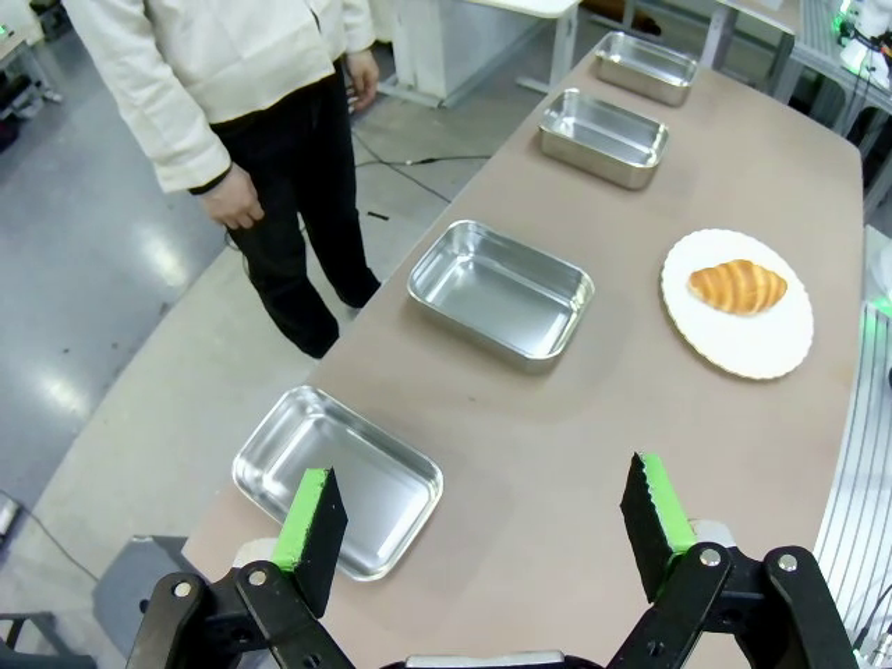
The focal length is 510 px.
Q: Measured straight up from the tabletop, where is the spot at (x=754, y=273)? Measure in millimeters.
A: 49 mm
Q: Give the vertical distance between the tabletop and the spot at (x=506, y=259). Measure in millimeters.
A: 25 mm
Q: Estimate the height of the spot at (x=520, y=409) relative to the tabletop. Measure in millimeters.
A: 0 mm
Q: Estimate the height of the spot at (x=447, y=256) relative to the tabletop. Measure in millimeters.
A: 33 mm
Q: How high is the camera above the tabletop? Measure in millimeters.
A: 499 mm
